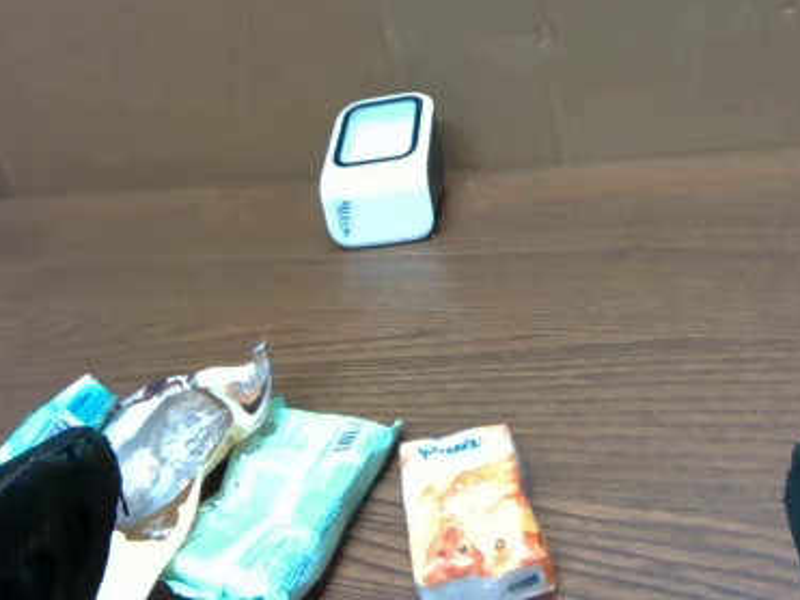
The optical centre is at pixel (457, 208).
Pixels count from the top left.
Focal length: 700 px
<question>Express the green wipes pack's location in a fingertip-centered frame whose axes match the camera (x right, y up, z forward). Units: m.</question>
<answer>(-0.080, -0.103, 0.189)</answer>
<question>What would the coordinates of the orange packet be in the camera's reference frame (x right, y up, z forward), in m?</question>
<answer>(0.008, -0.130, 0.261)</answer>
